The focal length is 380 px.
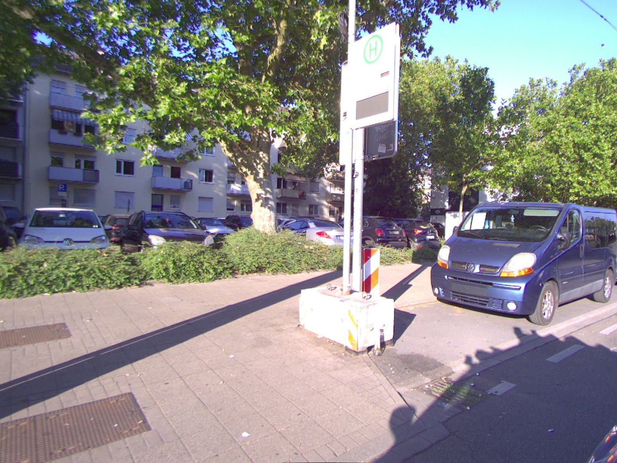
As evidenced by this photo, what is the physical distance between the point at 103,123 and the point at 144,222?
8.47ft

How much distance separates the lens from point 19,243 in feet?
26.1

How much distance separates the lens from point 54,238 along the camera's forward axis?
813 cm

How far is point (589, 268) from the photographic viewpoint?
6826 mm

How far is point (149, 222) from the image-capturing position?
433 inches

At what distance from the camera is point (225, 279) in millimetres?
7999

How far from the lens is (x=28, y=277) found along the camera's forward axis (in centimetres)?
623

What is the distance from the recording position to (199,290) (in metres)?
6.89

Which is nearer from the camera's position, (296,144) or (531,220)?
(531,220)

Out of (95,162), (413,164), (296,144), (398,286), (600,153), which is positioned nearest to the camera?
(398,286)

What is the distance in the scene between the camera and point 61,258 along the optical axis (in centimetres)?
683

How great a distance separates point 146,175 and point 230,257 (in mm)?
30706

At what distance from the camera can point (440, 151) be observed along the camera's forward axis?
1809 centimetres

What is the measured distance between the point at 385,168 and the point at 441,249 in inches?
1109

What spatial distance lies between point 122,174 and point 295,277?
31554 millimetres

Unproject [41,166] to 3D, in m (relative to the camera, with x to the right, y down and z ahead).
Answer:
(-21.21, -4.99, 31.42)

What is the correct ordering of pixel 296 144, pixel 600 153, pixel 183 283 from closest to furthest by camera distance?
pixel 183 283 → pixel 296 144 → pixel 600 153

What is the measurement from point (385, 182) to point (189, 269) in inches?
1083

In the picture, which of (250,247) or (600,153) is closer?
(250,247)

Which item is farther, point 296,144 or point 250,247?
point 296,144

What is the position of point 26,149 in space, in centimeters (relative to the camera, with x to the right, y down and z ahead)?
(-2193, -615, 3080)

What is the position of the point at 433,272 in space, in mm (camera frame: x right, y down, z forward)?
(2213, 690, 6655)

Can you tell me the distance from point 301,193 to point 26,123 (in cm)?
2612
